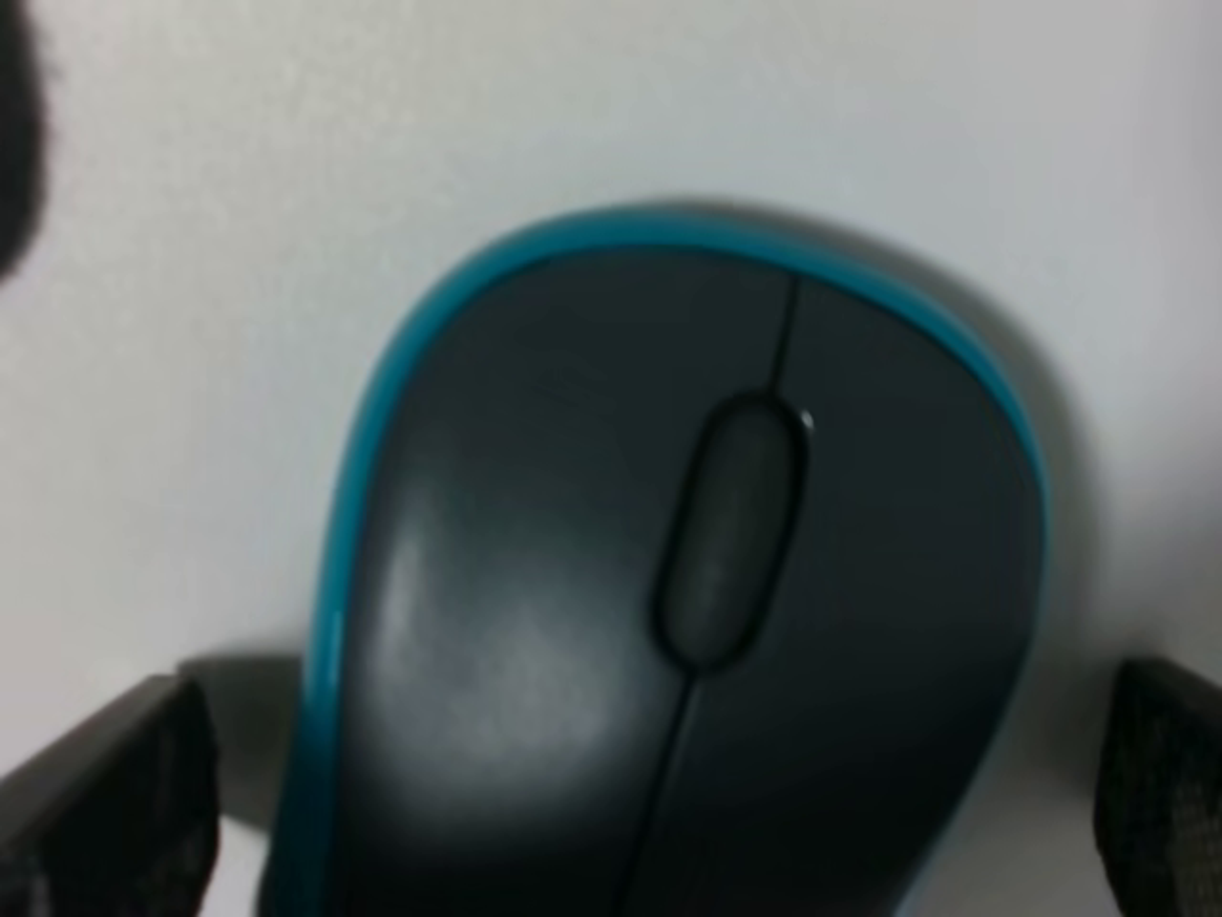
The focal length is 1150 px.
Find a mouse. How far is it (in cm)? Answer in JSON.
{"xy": [684, 553], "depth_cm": 8.7}
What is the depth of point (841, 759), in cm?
9.0
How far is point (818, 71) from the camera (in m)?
0.094
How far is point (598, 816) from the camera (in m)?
0.089
